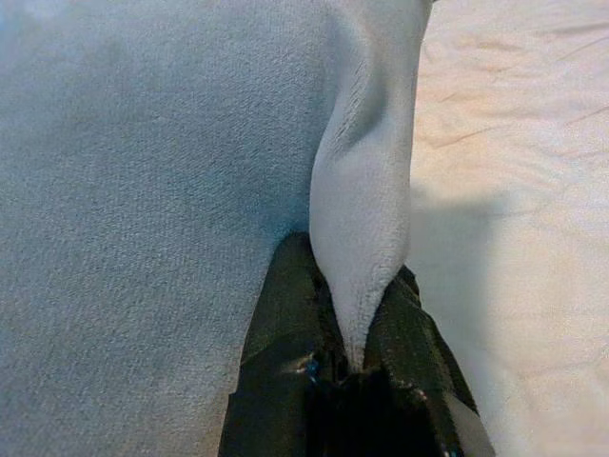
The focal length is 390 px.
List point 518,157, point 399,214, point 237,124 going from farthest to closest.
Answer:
point 518,157, point 237,124, point 399,214

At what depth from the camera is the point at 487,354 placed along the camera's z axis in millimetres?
230

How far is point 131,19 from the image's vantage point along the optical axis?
0.350 feet

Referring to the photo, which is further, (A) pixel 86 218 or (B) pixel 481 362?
(B) pixel 481 362

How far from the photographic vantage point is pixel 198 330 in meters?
0.081

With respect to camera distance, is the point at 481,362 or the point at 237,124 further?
the point at 481,362

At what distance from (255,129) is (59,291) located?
5.6 centimetres

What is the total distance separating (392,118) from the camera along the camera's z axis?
94 mm

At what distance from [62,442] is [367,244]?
6.6 centimetres

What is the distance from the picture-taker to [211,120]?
9.4 centimetres

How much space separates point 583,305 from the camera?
22.8 cm

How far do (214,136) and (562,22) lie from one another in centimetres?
62.1

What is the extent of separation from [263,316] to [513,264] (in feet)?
0.832

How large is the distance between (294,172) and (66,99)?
2.53 inches

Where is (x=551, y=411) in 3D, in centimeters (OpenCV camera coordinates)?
(12.5, 9.5, 19.6)

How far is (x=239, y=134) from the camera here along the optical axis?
0.094 metres

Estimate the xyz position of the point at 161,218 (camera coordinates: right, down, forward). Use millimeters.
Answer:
(-33, -2, 88)

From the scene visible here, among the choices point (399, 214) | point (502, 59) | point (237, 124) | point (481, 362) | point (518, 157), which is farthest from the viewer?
point (502, 59)

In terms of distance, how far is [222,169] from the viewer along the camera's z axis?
93 mm

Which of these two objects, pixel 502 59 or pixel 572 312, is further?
pixel 502 59

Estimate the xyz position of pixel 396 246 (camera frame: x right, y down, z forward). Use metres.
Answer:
(0.016, 0.004, 0.069)

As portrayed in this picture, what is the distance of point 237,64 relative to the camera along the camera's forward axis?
0.316ft

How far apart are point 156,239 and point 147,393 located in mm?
32
